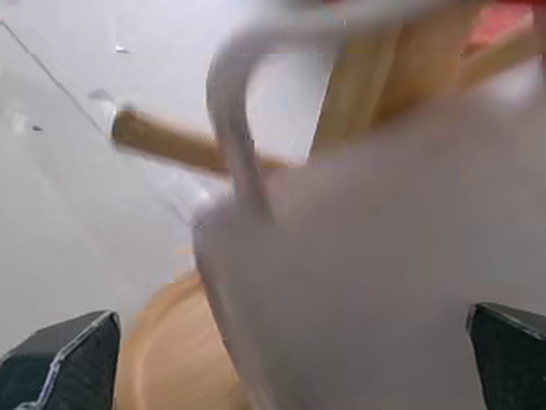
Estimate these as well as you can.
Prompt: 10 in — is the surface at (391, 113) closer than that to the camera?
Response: yes

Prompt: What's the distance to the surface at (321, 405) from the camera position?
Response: 4.4 in

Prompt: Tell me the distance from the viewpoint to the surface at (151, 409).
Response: 9.0 in

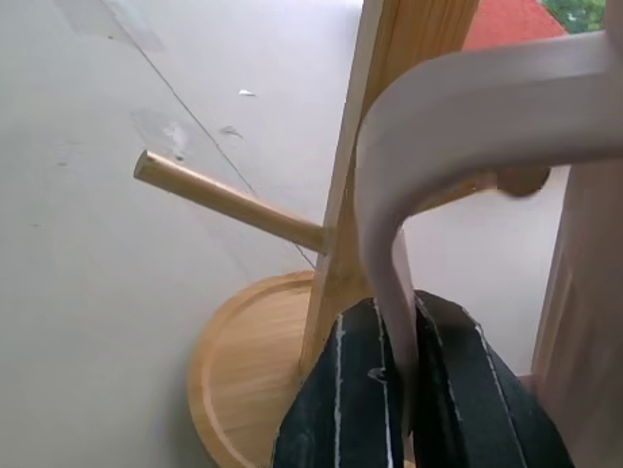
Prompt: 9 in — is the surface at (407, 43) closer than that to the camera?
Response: yes

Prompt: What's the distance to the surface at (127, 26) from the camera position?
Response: 17.3 in

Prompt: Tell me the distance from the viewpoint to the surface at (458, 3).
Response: 5.0 in

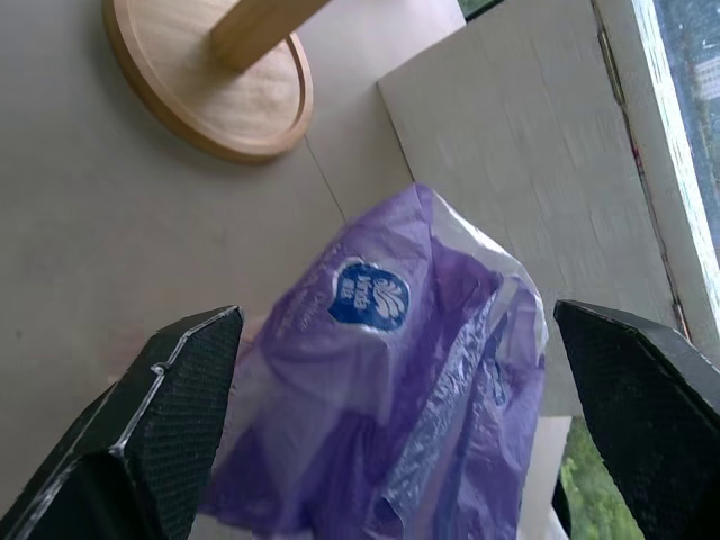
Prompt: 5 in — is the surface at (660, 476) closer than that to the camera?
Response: yes

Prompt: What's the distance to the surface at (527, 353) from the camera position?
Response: 5.8 in

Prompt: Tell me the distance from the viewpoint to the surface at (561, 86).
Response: 11.7 in

